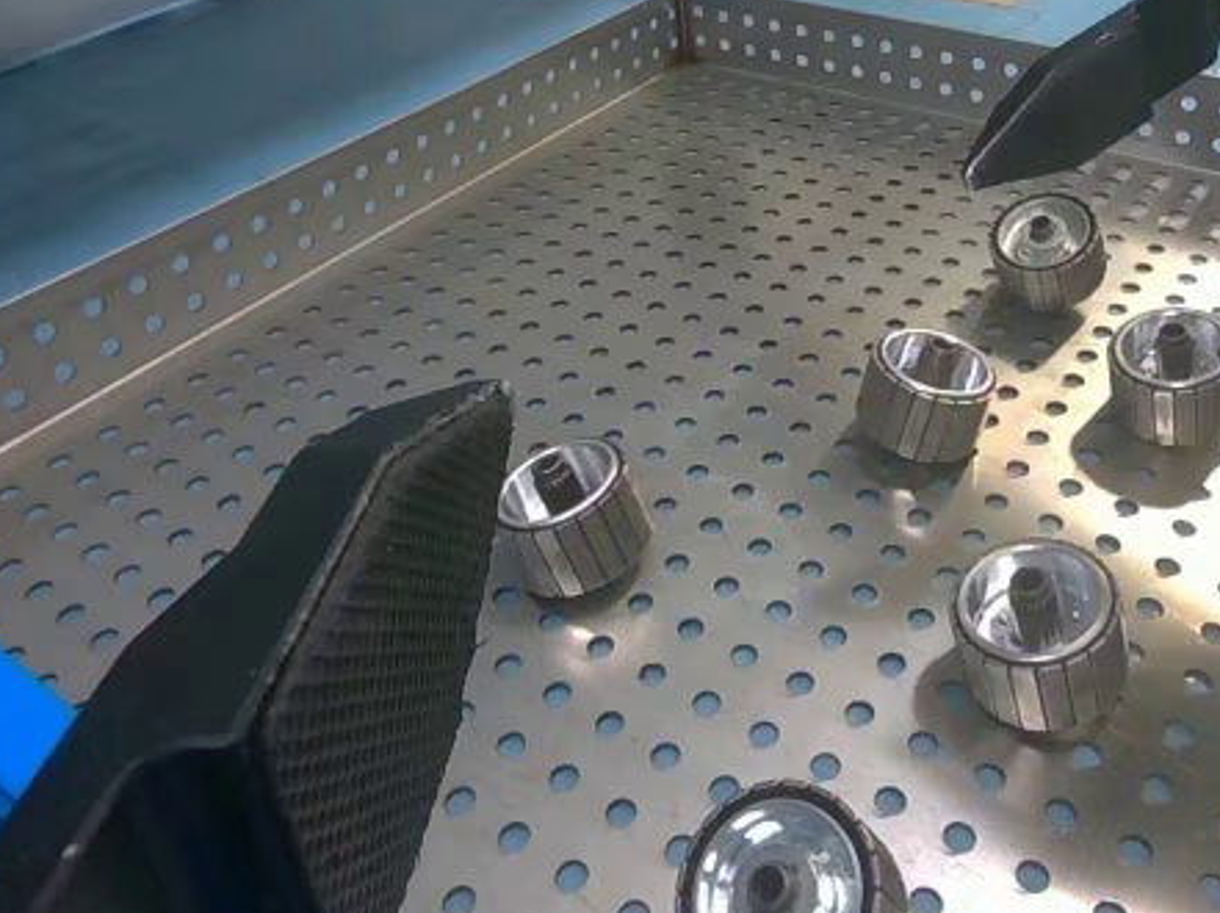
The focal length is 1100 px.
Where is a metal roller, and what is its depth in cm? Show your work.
Position in the image: (1036, 604)
Endpoints: (1018, 543), (1065, 729)
Size in pixels = sqrt((1065 - 1018)**2 + (729 - 543)**2) = 192 px
Physical size ~ 4.0 cm
Distance = focal length * physical size / size in pixels = 1100 * 4.0 / 192 = 22.9 cm
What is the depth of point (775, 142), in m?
0.474
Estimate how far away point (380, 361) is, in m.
0.349
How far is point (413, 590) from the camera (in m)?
0.078
